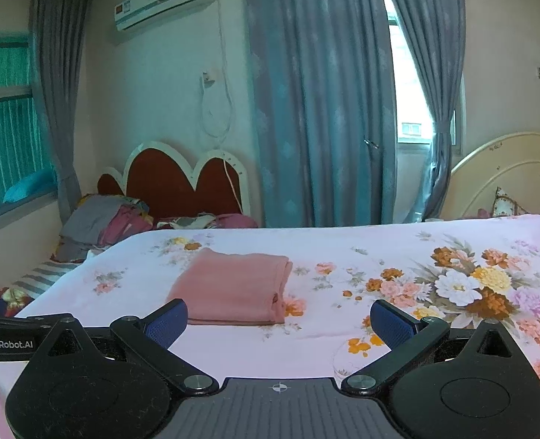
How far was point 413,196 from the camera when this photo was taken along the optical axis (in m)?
1.599

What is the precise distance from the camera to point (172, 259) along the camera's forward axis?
771 mm

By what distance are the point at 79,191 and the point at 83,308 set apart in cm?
181.9

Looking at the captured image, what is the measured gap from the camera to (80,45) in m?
1.722

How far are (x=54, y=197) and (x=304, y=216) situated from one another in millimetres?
1940

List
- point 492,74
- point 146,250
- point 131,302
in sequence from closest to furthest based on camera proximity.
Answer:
point 131,302
point 146,250
point 492,74

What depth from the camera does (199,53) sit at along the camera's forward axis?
64.47 inches

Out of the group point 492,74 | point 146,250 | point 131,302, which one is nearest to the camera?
point 131,302

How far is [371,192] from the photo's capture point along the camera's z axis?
5.109 feet

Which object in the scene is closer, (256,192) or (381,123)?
(381,123)

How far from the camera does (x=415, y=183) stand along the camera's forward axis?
158.2 centimetres

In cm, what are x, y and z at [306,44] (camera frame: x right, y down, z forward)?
(20.2, -103.3, 138.2)

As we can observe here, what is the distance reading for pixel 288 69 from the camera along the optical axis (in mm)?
1463

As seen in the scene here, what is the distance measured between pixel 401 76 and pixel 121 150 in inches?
83.44

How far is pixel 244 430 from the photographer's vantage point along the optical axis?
0.132 ft

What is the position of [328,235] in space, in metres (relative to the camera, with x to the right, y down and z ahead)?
(0.183, 0.050, 0.852)

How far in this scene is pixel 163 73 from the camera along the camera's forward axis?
173.9 centimetres

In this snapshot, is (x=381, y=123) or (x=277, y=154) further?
(x=277, y=154)

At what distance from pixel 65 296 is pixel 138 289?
0.224 meters

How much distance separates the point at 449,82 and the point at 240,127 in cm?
137.0

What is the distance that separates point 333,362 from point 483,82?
1934 millimetres

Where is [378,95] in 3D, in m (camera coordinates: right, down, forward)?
(0.611, -0.713, 1.379)
